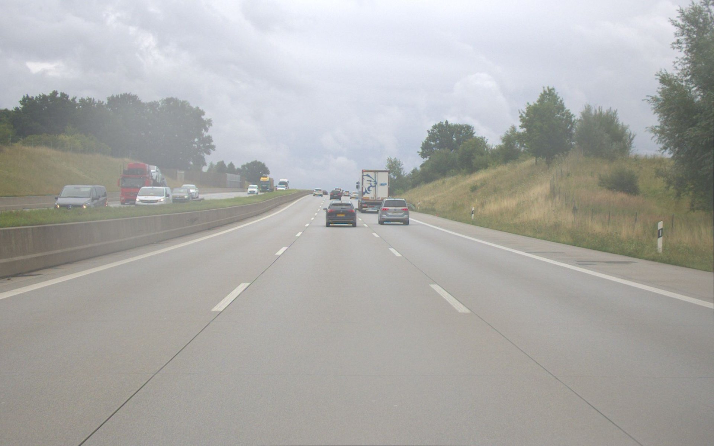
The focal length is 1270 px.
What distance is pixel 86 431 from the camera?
8.45m

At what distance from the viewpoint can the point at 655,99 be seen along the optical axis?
55.8 m

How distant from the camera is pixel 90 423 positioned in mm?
8718

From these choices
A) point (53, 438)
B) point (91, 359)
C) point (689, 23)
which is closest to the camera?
point (53, 438)

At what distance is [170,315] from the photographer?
1697cm

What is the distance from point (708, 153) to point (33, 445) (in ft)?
166

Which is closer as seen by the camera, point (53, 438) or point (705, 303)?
point (53, 438)

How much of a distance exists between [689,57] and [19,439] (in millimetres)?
56246

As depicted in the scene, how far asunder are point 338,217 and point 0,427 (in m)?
60.8

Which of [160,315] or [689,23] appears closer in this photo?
[160,315]

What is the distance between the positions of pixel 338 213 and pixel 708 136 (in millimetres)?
22832

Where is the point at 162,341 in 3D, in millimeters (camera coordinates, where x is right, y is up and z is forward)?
(-2095, -1338, 13912)

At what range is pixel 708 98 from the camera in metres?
55.2

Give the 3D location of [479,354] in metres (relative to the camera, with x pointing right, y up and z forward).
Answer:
(1.28, -1.39, 13.10)

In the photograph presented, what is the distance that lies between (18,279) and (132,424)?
16.4 m

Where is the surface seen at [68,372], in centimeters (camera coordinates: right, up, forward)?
(-255, -137, 1136)

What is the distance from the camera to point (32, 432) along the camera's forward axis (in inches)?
328

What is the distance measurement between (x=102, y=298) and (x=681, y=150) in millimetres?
46923

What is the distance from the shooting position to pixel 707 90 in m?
55.4

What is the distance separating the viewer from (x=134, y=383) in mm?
10643

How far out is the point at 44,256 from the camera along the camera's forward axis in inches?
1100

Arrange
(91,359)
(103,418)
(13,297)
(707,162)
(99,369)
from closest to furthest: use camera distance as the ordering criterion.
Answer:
(103,418) < (99,369) < (91,359) < (13,297) < (707,162)

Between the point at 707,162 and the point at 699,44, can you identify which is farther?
the point at 699,44
